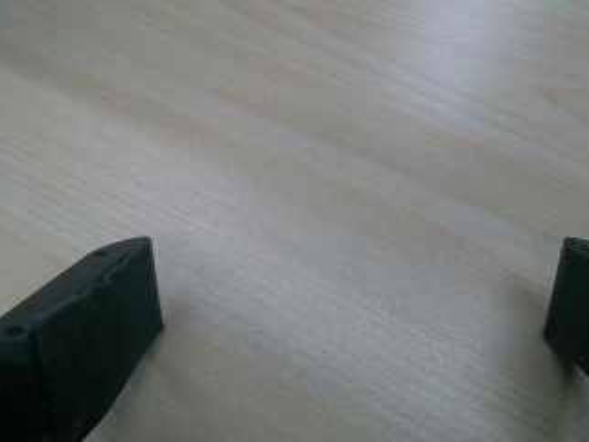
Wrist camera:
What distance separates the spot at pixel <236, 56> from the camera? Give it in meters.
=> 0.143 m
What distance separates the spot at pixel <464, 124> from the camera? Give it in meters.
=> 0.125 m
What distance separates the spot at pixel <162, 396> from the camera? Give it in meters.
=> 0.093 m
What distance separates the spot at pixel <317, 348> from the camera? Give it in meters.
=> 0.096 m
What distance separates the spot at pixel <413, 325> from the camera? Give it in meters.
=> 0.097 m
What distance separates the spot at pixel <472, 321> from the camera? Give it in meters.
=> 0.097 m
